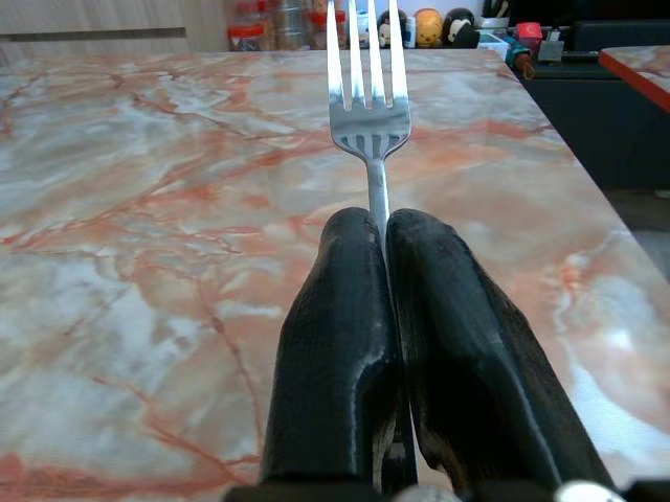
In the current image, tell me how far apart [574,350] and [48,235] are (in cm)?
35.7

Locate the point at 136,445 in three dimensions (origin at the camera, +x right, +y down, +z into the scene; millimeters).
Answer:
(-80, 82, 170)

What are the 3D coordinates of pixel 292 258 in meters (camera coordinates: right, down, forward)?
(-0.026, 0.009, 0.274)

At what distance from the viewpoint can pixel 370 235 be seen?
3.26 inches

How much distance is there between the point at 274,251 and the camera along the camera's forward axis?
0.28 m

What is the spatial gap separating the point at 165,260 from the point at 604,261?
281 mm

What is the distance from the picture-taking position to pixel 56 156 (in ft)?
1.46

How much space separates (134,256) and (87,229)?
67 mm

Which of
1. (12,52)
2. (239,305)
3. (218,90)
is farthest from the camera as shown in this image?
(12,52)

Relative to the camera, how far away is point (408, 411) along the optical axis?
0.230ft

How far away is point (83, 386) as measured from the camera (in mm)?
195

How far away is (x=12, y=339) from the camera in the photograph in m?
0.22

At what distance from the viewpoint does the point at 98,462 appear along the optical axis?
164mm

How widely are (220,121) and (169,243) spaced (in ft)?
0.88

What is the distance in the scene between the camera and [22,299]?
25.2 cm

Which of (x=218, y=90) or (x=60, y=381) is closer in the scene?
(x=60, y=381)

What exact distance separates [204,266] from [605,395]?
228mm

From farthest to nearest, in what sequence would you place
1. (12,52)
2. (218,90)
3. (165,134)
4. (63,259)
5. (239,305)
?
(12,52) → (218,90) → (165,134) → (63,259) → (239,305)

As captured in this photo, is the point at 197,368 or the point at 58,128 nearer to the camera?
the point at 197,368

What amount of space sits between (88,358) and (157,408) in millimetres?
55

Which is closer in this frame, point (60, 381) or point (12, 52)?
point (60, 381)

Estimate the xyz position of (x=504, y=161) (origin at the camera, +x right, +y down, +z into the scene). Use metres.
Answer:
(0.160, -0.078, 0.385)

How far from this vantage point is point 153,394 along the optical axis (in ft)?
0.62
